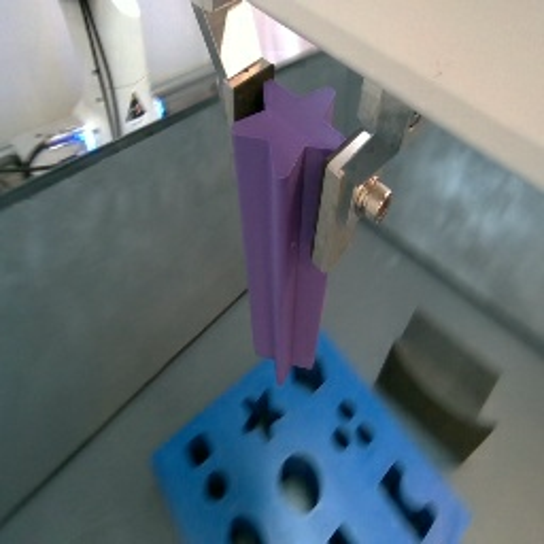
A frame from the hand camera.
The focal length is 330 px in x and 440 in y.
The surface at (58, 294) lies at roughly 36.5cm from the camera.
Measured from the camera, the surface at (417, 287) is 55.5cm away.
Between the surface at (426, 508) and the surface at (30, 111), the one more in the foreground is the surface at (426, 508).
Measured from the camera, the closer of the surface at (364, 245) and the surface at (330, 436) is the surface at (330, 436).
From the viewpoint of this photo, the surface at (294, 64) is 60.0cm away.
